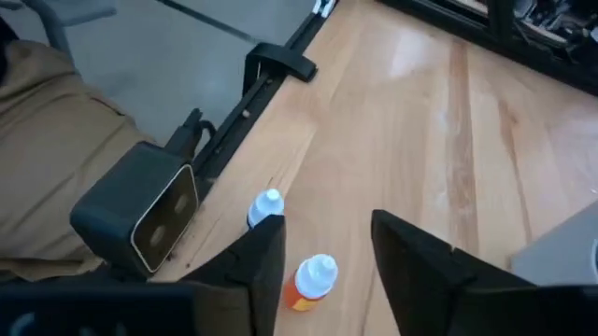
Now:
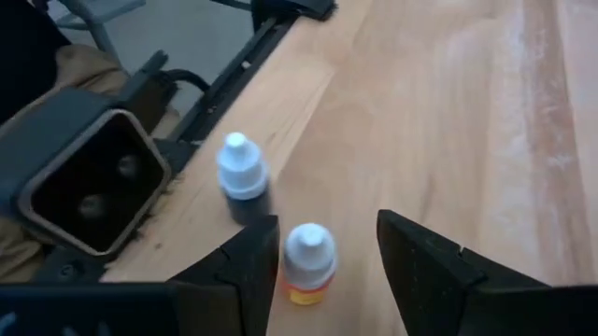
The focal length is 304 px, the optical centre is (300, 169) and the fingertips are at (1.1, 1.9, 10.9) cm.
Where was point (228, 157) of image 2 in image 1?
[262, 203]
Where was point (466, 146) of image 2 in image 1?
[409, 196]
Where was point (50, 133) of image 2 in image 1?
[141, 183]
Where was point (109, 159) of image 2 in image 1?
[173, 200]
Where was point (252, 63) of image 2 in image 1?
[252, 113]
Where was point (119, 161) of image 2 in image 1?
[178, 200]
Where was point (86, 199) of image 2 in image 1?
[156, 230]
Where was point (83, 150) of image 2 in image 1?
[164, 194]
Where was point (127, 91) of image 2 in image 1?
[177, 143]
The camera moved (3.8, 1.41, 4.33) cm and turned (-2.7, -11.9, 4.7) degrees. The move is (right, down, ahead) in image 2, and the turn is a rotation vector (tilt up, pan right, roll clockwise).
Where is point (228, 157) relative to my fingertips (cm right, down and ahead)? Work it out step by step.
Match in image 1: (262, 203)
Lens distortion: small
With the camera's turn undone = (262, 203) rotated by (2.7, 11.9, -4.7) degrees = (328, 189)
Disparity in x = 328 - 228 = 100 px
Pixels from centre = 328 - 300 = 28 px
Depth = (focal length * move right - pixels from centre * move ahead) / disparity = (304 * 3.8 - 28 * 4.33) / 100 = (1155.2 - 121.24) / 100 = 1033.96 / 100 = 10.3 cm
Right of the camera = (x - centre x) * depth / focal length = (228 - 300) * 10.3 / 304 = -2.4 cm
Down from the camera = (y - centre y) * depth / focal length = (157 - 169) * 10.3 / 304 = -0.4 cm
Offset = (right, down, depth) - fingertips = (-2.4, -0.4, 10.3) - (1.1, 1.9, 10.9) = (-3.5, -2.3, -0.6) cm
Would the fingertips close on that exact spot? no
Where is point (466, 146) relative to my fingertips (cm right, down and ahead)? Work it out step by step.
Match in image 1: (409, 196)
Lens distortion: small
With the camera's turn undone = (409, 196) rotated by (2.7, 11.9, -4.7) degrees = (488, 171)
Disparity in y = 171 - 146 = 25 px
Pixels from centre = 171 - 169 = 2 px
Depth = (focal length * move down - pixels from centre * move ahead) / disparity = (304 * 1.41 - 2 * 4.33) / 25 = (428.64 - 8.66) / 25 = 419.98 / 25 = 16.8 cm
Right of the camera = (x - centre x) * depth / focal length = (466 - 300) * 16.8 / 304 = 9.2 cm
Down from the camera = (y - centre y) * depth / focal length = (146 - 169) * 16.8 / 304 = -1.3 cm
Offset = (right, down, depth) - fingertips = (9.2, -1.3, 16.8) - (1.1, 1.9, 10.9) = (8.1, -3.2, 5.9) cm
Would the fingertips close on that exact spot? no
